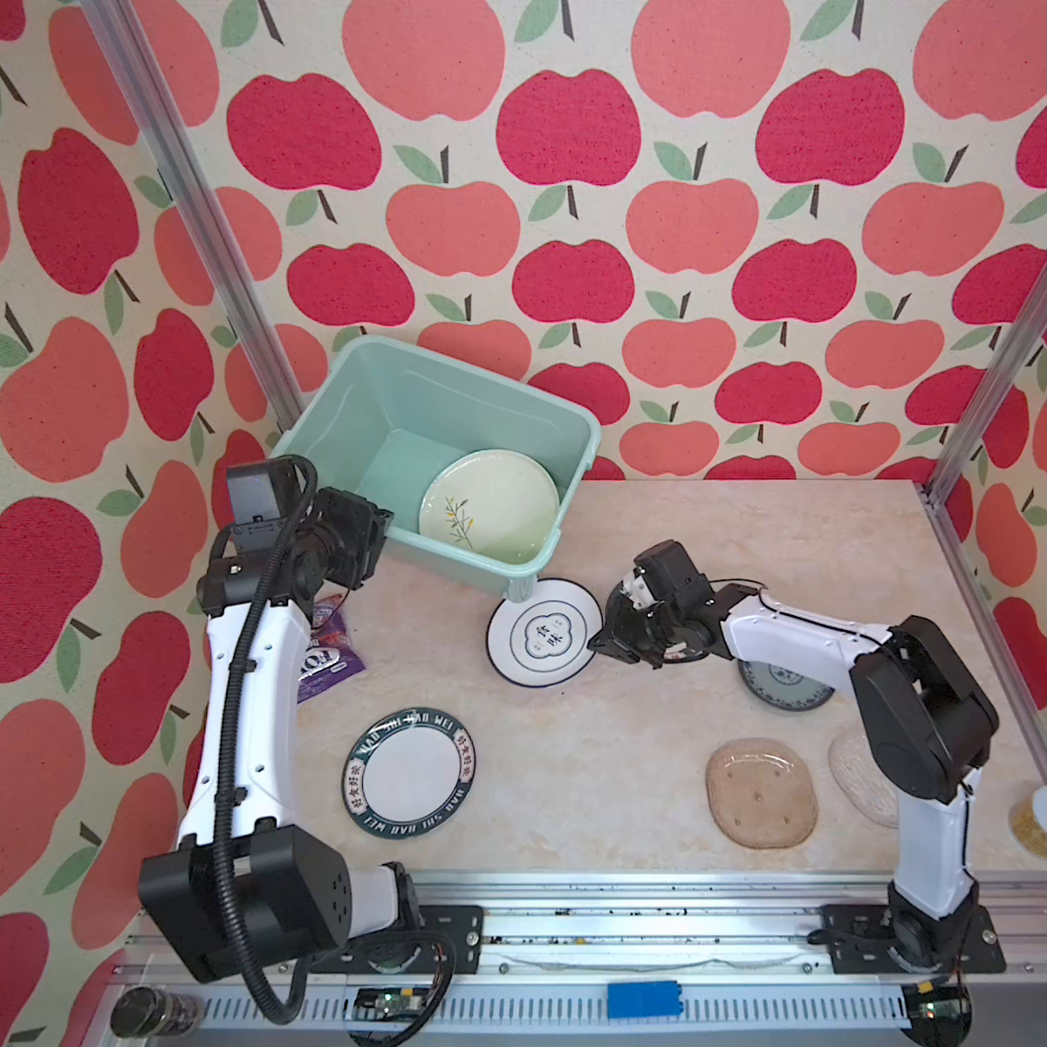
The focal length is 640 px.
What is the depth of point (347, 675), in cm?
97.1
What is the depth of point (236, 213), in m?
0.882
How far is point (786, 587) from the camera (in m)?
1.098
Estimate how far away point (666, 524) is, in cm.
119.3
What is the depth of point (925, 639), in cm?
54.2
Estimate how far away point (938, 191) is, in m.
0.872
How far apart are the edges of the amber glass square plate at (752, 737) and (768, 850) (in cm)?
14.5
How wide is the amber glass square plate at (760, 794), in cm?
14.6
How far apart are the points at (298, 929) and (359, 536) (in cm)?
37.7
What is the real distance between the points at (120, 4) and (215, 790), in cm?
84.6
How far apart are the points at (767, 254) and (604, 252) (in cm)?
24.2
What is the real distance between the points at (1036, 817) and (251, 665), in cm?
89.6
